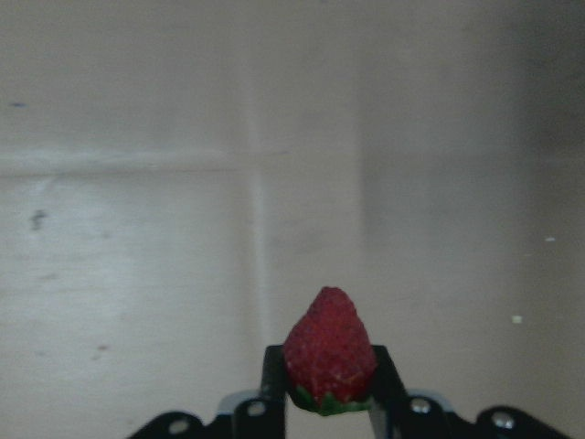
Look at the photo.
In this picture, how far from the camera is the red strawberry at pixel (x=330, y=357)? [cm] 12.8
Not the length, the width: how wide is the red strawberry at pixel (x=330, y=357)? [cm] 2.9
